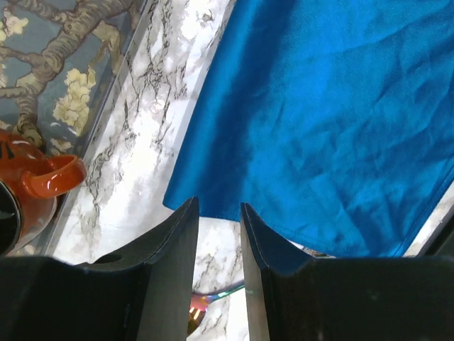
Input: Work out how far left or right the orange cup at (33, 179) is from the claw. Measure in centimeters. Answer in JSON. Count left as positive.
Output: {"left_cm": 9.9}
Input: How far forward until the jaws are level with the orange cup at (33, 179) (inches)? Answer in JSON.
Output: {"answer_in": 0.5}
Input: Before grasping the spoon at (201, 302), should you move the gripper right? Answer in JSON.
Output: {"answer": false}
